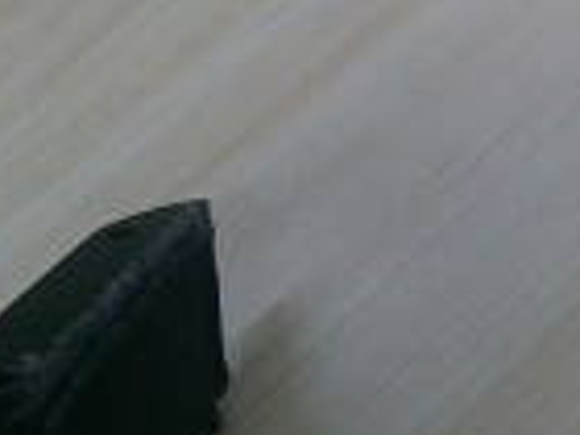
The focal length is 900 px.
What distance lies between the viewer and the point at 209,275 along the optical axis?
9.2cm

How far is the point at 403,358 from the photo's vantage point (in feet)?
0.36

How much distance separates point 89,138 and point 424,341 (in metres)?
0.06

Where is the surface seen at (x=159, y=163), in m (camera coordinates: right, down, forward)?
(-0.017, -0.007, 0.127)

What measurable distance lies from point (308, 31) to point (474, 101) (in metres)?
0.03

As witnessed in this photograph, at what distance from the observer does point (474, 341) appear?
0.355 ft

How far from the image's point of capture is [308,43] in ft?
0.43

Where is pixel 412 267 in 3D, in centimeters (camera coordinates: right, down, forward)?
(1.6, 0.6, 11.4)

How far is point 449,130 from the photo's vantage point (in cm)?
12.0

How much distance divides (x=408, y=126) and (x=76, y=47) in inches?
1.97

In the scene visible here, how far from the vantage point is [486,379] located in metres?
0.11

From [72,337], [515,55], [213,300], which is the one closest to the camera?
[72,337]

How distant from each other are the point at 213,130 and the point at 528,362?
0.05 meters

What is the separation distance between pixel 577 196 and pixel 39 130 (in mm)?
74

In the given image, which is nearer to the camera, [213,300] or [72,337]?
[72,337]

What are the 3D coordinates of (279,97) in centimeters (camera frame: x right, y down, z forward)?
(-0.1, -1.7, 12.7)

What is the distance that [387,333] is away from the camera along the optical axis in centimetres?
11.1

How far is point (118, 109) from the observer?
0.13 m

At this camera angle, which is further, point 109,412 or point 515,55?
point 515,55

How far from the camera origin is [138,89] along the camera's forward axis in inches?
5.22

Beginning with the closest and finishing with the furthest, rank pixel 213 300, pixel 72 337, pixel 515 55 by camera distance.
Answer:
pixel 72 337
pixel 213 300
pixel 515 55

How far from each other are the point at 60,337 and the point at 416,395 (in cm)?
4.9
